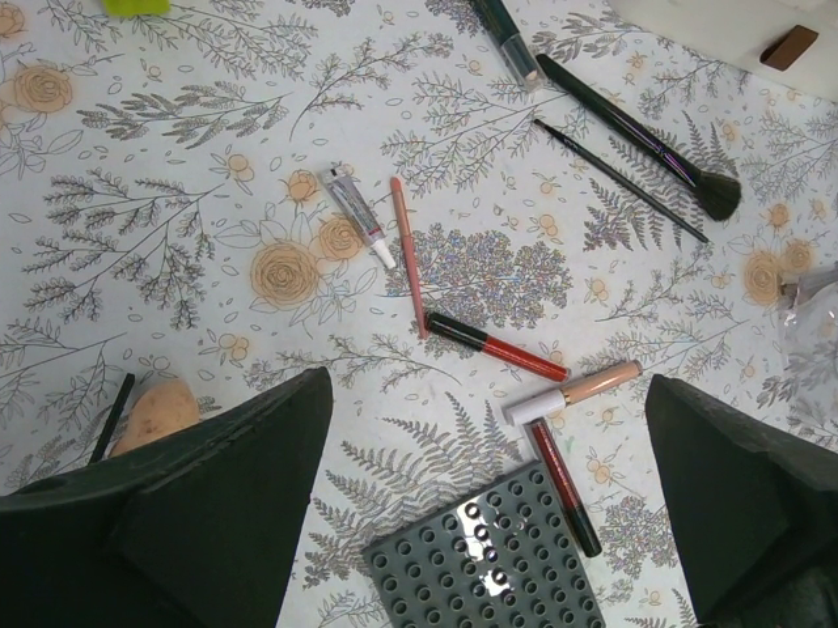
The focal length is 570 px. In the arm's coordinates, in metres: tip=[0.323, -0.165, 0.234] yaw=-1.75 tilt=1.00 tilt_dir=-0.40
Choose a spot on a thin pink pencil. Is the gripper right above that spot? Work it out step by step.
Thin pink pencil: pixel (394, 182)
Spot straight below the gripper: (379, 380)
Gap right in the image ≈ 0.006 m
Gap up in the image ≈ 0.128 m
Image right, in the arm's axes = (cos(yaw), sin(yaw)) = (cos(-1.75), sin(-1.75)) = (-0.178, -0.984)
Image up, in the arm's axes = (-sin(yaw), cos(yaw)) = (0.984, -0.178)
Move = gap right × image right + gap up × image up = 0.006 × (-0.178, -0.984) + 0.128 × (0.984, -0.178) = (0.125, -0.029) m
Target = tip + move = (0.323, -0.165) + (0.125, -0.029) = (0.448, -0.194) m
Length of the move = √(0.125² + (-0.029)²) = 0.128 m
Lined up (within 0.02 m)? 0.128 ≥ 0.02, so no
